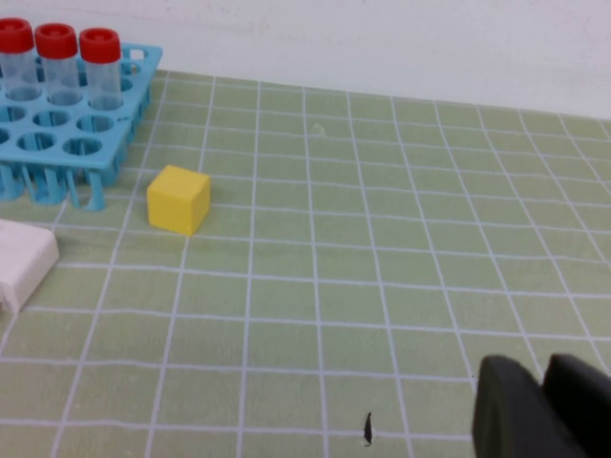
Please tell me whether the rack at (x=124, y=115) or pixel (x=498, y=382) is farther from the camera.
Looks like the rack at (x=124, y=115).
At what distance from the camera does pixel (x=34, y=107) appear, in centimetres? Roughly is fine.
48 centimetres.
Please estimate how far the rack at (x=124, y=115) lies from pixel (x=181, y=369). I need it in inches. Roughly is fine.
Around 9 inches.
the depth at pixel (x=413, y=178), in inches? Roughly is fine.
22 inches.
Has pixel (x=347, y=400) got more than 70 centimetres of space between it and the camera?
nope
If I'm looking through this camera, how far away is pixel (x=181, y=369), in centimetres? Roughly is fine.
Pixel (x=181, y=369) sits about 37 centimetres away.
